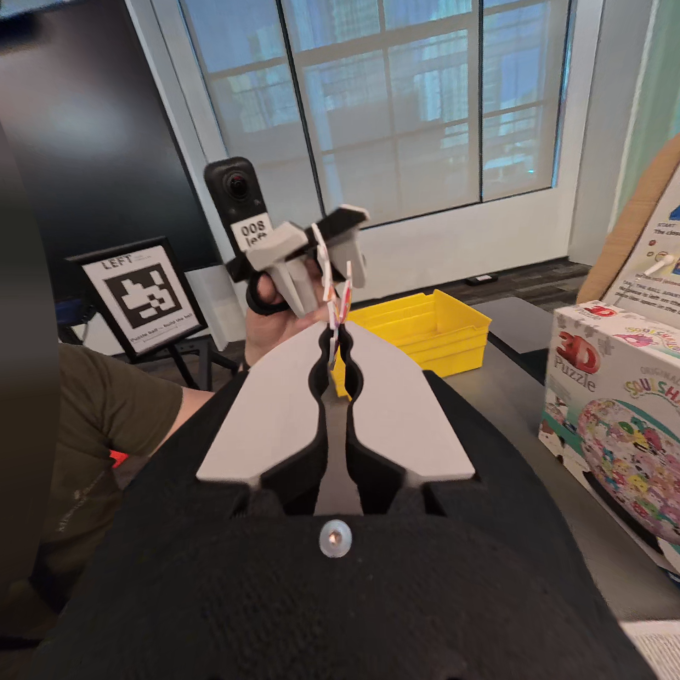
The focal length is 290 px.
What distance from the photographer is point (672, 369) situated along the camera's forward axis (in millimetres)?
207

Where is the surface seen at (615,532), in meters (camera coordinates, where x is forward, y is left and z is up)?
(0.283, -0.273, -0.191)

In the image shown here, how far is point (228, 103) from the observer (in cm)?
238.5

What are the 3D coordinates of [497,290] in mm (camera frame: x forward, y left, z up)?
(2691, -1488, 469)

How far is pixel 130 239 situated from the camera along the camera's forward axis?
1.334m

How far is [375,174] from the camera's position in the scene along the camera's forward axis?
105.60 inches

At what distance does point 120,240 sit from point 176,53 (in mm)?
1919

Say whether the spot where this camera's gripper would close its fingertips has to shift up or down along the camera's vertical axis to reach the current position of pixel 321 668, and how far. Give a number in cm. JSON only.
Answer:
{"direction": "down", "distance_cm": 5.0}

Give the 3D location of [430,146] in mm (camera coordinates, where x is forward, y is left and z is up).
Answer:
(2619, -831, 1780)

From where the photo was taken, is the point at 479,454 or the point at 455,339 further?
the point at 455,339

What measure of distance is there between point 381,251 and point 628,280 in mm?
2696

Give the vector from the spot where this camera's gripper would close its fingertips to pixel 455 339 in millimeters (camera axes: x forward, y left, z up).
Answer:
(356, -204, -6)

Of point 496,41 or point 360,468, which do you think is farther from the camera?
point 496,41

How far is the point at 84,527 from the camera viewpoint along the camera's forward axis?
34.9 cm

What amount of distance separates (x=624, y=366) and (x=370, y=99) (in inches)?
119.20

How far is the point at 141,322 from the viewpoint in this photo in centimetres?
84.3

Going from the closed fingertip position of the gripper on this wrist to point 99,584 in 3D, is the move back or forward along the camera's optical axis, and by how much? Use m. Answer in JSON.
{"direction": "back", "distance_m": 0.097}

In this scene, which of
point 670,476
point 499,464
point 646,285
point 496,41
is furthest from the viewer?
point 496,41

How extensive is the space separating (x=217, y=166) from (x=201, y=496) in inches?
10.58

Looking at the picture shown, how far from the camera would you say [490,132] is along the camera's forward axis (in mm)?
2601

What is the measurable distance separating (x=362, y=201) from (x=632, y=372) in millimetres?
2865

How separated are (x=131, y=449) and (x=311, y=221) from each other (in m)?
2.726

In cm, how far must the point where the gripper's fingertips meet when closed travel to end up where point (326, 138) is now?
298.3

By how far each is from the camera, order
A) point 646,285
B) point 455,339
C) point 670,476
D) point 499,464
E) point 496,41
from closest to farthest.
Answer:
point 499,464 < point 670,476 < point 646,285 < point 455,339 < point 496,41

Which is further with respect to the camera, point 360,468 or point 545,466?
point 545,466

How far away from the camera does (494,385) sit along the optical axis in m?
0.503

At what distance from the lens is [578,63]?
7.773ft
